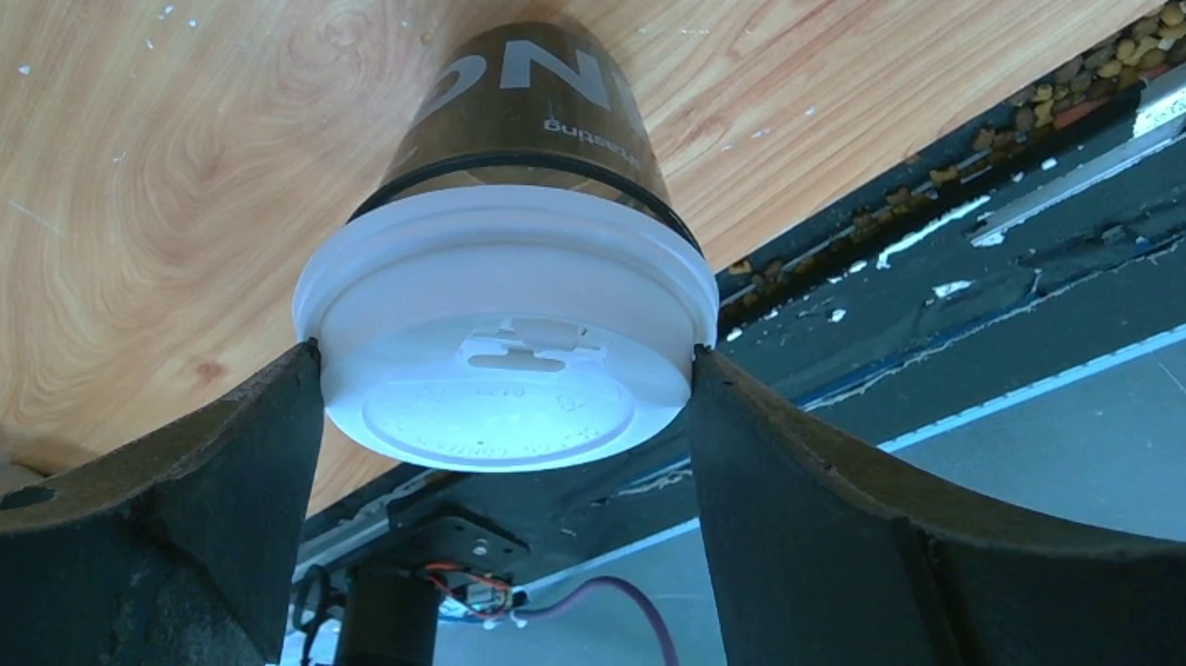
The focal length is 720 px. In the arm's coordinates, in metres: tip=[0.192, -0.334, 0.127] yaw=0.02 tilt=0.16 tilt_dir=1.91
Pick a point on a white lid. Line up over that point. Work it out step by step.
White lid: pixel (504, 306)
Where the gripper would land: (508, 357)
Gap right in the image ~ 0.001 m
Gap up in the image ~ 0.029 m
Image right, in the arm's axes = (cos(yaw), sin(yaw)) = (cos(0.02), sin(0.02)) = (1.000, 0.020)
Image up, in the arm's axes = (-sin(yaw), cos(yaw)) = (-0.020, 1.000)
Move = gap right * image right + gap up * image up = 0.001 * (1.000, 0.020) + 0.029 * (-0.020, 1.000) = (0.000, 0.029) m
Goal = tip + move = (0.192, -0.334) + (0.000, 0.029) = (0.192, -0.305) m
Distance to move = sqrt(0.000**2 + 0.029**2) = 0.029 m
Lined up before moving (within 0.02 m)? 0.029 >= 0.02, so no
